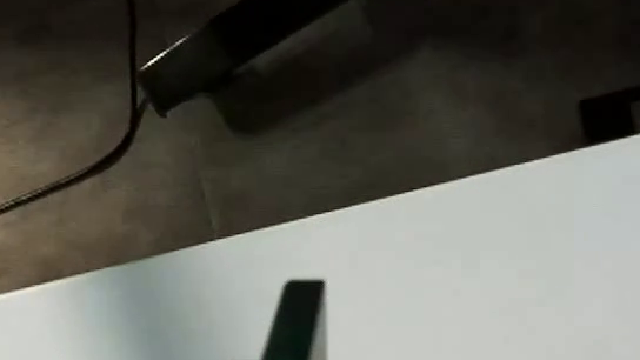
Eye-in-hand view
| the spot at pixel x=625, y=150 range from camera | 0.5 m |
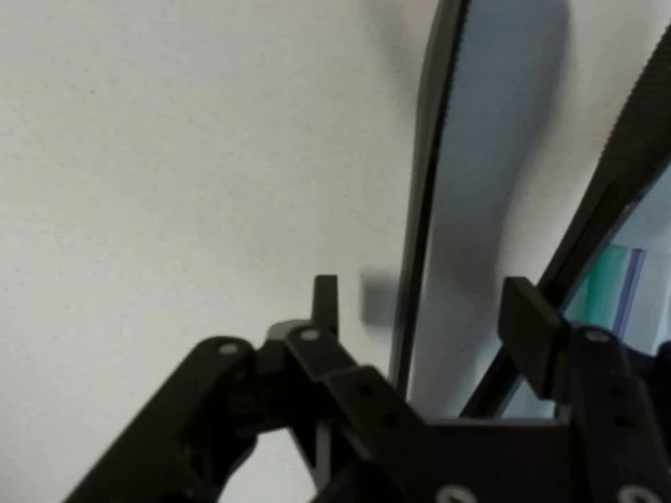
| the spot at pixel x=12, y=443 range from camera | 0.2 m |
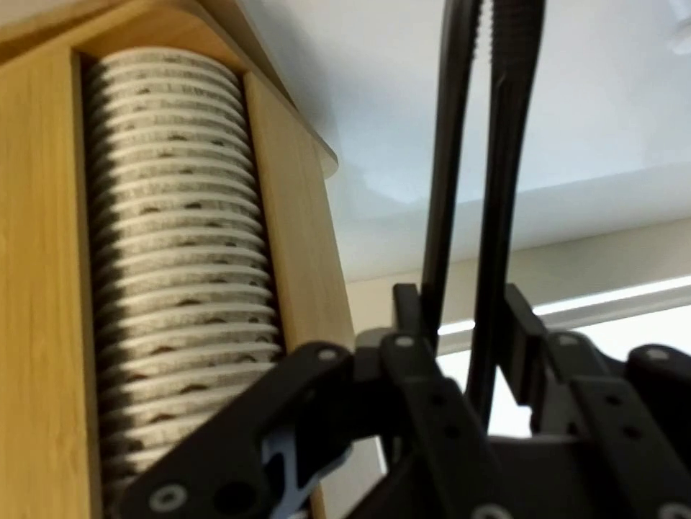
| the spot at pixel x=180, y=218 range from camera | 0.2 m |
